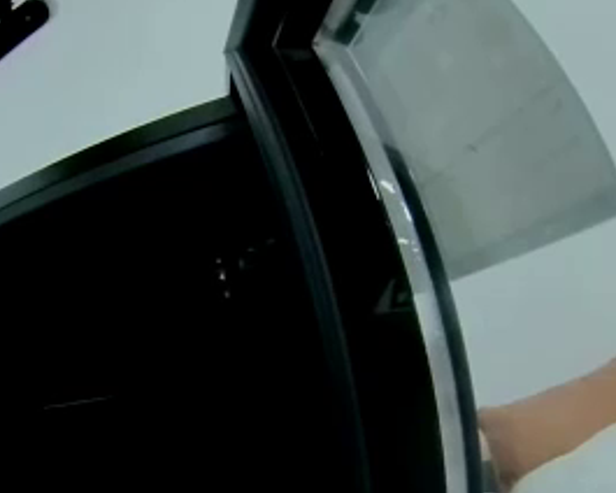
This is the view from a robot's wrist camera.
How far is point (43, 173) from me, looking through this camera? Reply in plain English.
Along the camera's viewing axis, point (43, 173) is 219mm out.
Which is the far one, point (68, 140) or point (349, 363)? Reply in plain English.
From the camera's viewpoint, the farther of point (68, 140) and point (349, 363) is point (68, 140).
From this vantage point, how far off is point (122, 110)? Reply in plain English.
The distance between the lens and point (122, 110) is 545mm.
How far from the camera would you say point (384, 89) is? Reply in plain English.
Point (384, 89) appears at a camera distance of 165mm.
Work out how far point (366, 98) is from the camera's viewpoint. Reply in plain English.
From where the picture was taken, point (366, 98) is about 172mm away.
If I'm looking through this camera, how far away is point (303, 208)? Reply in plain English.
The distance from the camera to point (303, 208) is 175mm.
